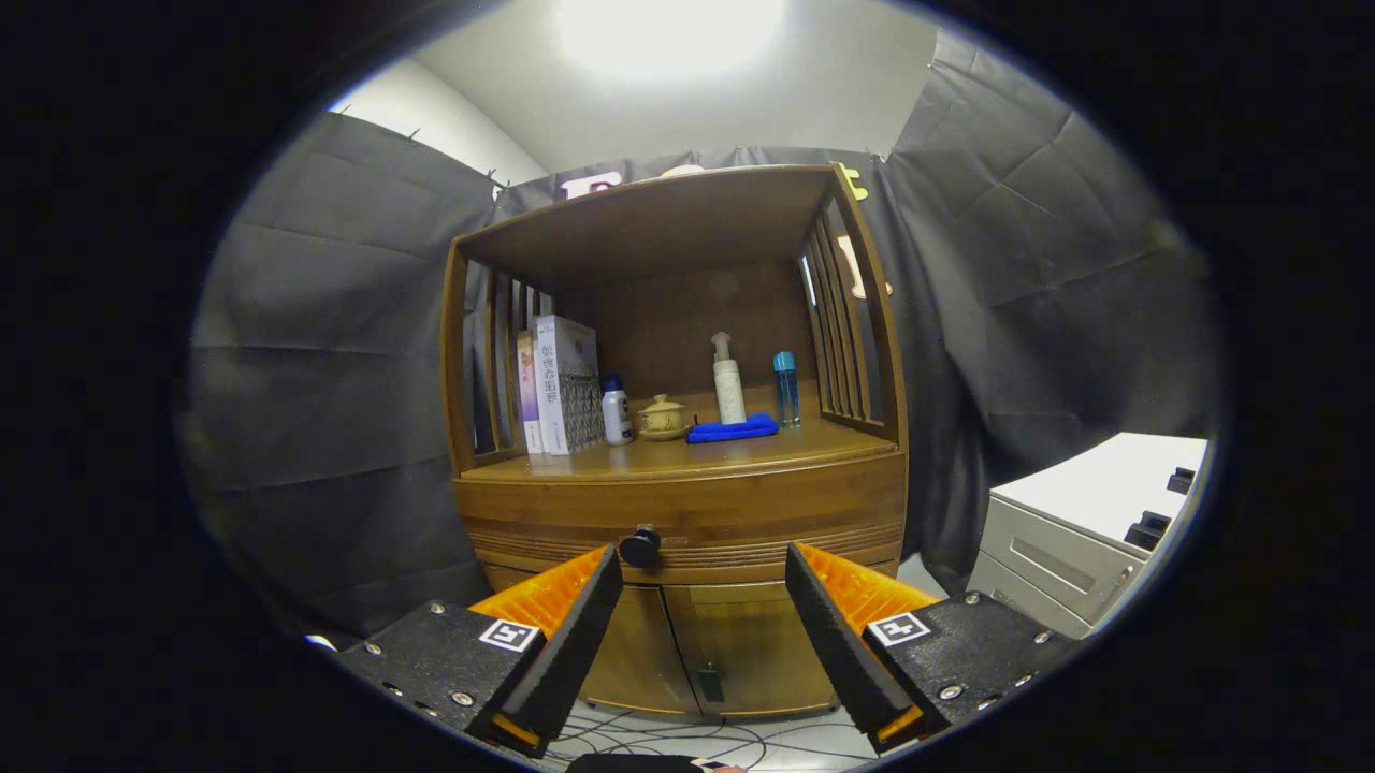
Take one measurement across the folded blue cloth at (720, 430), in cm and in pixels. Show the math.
True size ≈ 13.8 cm
Edges: (687, 435), (778, 423)
Apparent size = √((778 - 687)² + (435 - 423)²) = 92 px
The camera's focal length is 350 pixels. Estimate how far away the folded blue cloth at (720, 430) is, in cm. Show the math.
Distance = focal length · true size / apparent size = 350 · 13.8 / 92 = 52.5 cm
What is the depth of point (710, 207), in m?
0.422
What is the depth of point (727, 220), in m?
0.463
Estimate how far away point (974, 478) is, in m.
0.845
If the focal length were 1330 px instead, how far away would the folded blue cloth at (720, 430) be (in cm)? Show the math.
Distance = focal length · true size / apparent size = 1330 · 13.8 / 92 = 199.5 cm
